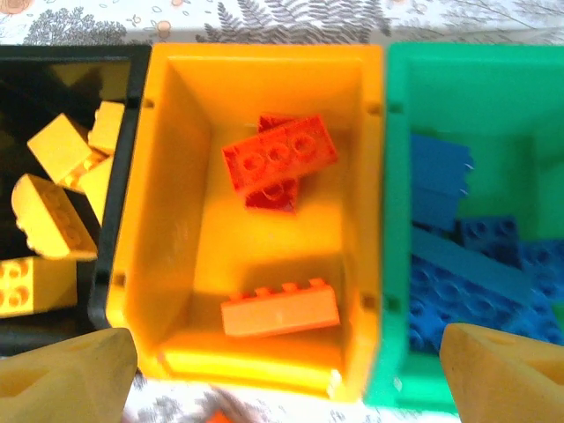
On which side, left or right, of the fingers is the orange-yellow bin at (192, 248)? Left.
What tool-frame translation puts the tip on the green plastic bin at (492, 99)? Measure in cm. Right by 11.2 cm, then up by 4.9 cm, then forward by 12.3 cm.
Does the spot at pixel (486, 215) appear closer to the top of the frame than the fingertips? Yes.
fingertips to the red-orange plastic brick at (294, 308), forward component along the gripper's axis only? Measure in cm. 7.9 cm.
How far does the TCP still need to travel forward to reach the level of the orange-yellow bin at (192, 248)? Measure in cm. 12.3 cm.
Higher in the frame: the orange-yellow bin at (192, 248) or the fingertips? The orange-yellow bin at (192, 248).
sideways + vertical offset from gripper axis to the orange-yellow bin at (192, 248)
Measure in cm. Left by 6.0 cm, then down by 4.5 cm.
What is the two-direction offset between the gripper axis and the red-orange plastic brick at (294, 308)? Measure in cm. Right by 0.5 cm, then down by 5.7 cm.
